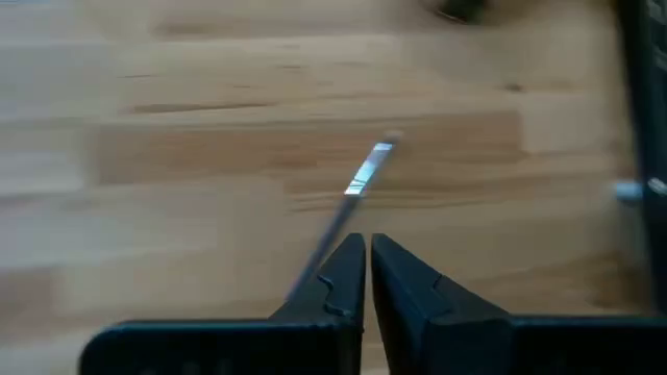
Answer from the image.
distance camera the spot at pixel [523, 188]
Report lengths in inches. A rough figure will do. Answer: approx. 10 in
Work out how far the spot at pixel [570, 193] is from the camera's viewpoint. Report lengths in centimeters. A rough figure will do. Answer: approx. 25 cm
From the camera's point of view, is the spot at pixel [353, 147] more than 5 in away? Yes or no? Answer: yes
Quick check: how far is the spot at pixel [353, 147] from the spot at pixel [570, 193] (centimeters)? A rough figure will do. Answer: approx. 16 cm
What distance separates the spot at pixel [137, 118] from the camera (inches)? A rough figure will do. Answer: approx. 8 in
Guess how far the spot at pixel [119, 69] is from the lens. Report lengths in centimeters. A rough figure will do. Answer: approx. 21 cm
